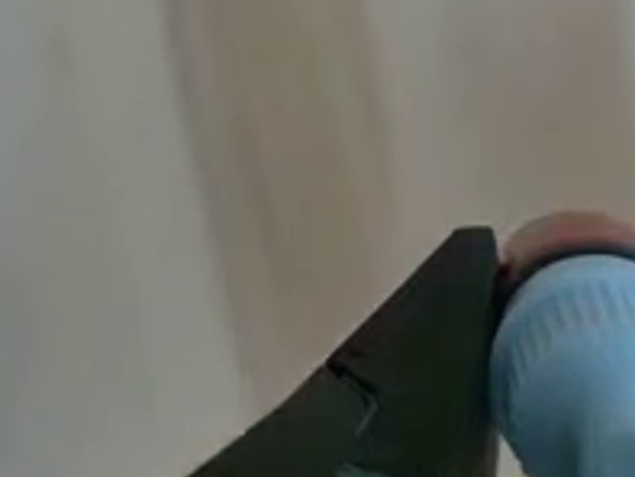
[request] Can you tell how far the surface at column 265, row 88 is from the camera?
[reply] 180 millimeters
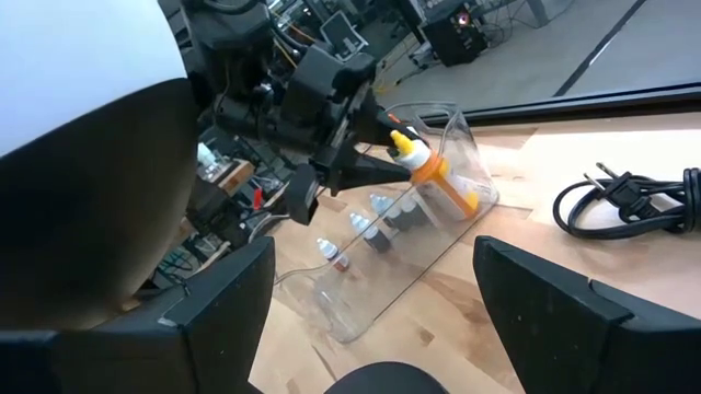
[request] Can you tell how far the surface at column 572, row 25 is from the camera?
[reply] 2546 millimeters
